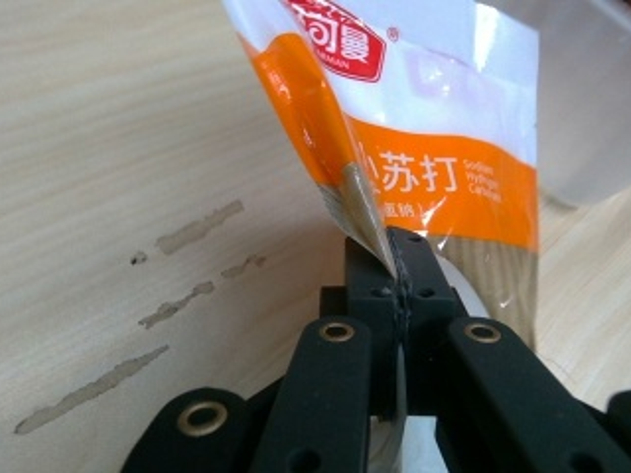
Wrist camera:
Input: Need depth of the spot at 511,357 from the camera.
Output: about 6.4 centimetres
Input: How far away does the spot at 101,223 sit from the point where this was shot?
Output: about 17.0 centimetres
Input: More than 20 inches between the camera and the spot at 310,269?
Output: no
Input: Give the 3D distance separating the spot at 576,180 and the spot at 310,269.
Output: about 14.0 centimetres
